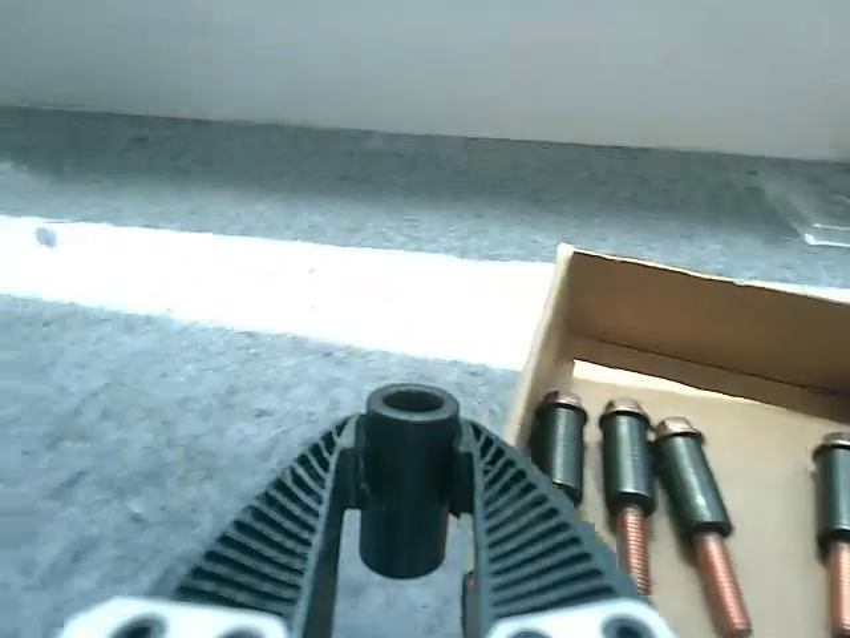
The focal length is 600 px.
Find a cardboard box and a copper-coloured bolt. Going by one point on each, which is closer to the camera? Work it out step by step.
Cardboard box: at (745, 359), depth ≈ 26.5 cm
Copper-coloured bolt: at (697, 508), depth ≈ 20.4 cm
Comparison: 20.4 < 26.5
Closer to the camera: copper-coloured bolt
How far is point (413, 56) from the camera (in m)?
0.414
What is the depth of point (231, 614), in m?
0.070
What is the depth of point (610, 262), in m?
0.254
